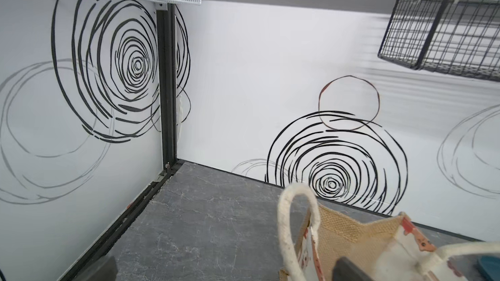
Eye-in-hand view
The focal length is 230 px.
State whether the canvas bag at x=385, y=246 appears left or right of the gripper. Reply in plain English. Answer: It's right for the canvas bag.
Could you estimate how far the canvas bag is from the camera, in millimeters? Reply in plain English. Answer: I'd estimate 296 millimeters.
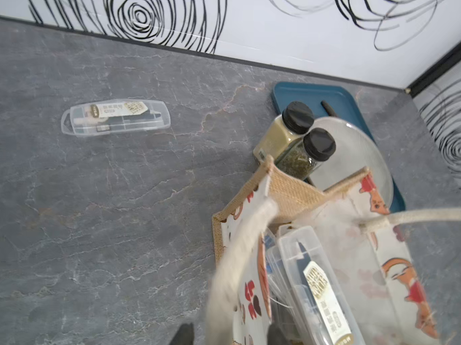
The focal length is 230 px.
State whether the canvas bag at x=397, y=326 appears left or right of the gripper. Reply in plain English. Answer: It's right for the canvas bag.
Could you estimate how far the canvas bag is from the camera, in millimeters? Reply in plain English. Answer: I'd estimate 219 millimeters.
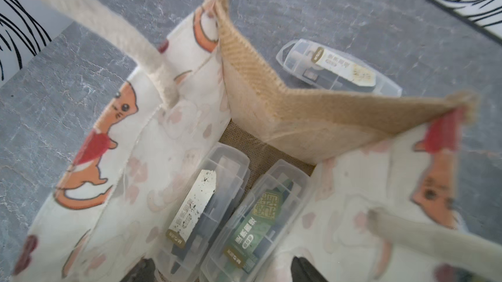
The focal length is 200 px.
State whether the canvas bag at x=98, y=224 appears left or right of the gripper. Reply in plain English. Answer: It's left for the canvas bag.
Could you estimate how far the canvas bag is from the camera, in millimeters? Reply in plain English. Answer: I'd estimate 117 millimeters.
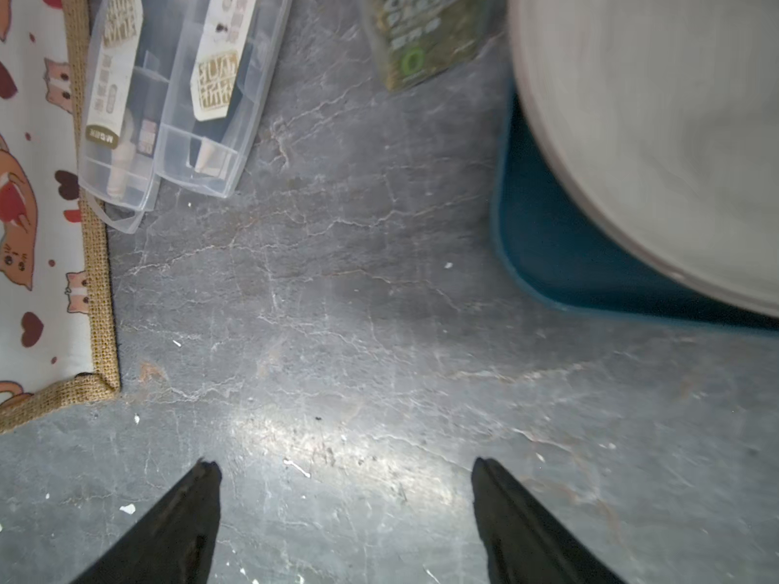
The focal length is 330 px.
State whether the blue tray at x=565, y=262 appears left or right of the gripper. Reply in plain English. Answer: It's right for the blue tray.
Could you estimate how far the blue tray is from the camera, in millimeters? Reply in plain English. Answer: I'd estimate 133 millimeters.
